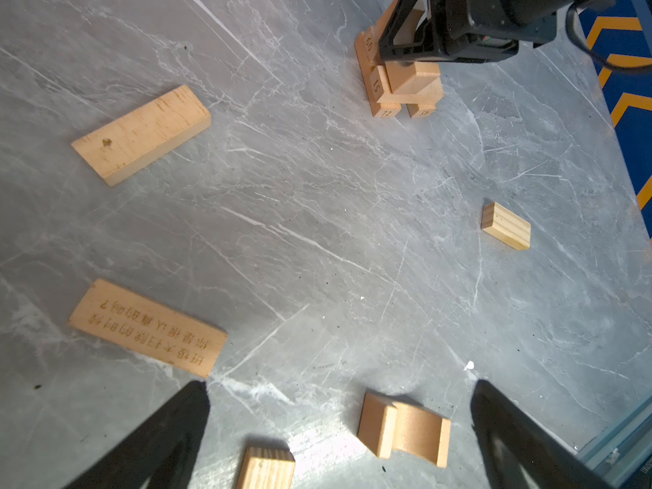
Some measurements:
Input: Distance of point (178, 62) from the lens (inches)? Roughly is fine. Tell me briefly.
Output: Roughly 8 inches from the viewpoint.
Input: Distance of point (512, 206) from the lens (inches)? Roughly is fine. Tell me briefly.
Output: Roughly 13 inches from the viewpoint.
Input: Distance of point (602, 308) from the lens (inches)? Roughly is fine. Tell me briefly.
Output: Roughly 14 inches from the viewpoint.
Input: Distance of point (532, 244) from the lens (inches)? Roughly is fine. Tell me briefly.
Output: Roughly 13 inches from the viewpoint.
Input: Distance of point (412, 131) from the lens (inches)? Roughly is fine. Tell me briefly.
Output: Roughly 11 inches from the viewpoint.
Input: Distance of point (287, 246) from the lens (inches)? Roughly is fine. Tell me briefly.
Output: Roughly 8 inches from the viewpoint.
Input: How far is point (512, 206) located from point (178, 62) (inches)? Roughly is fine. Tell me briefly.
Output: 14 inches
Input: What is the distance between point (532, 244) and point (117, 39), measured point to point (inches)? Roughly is fine. Tell me briefly.
Output: roughly 17 inches
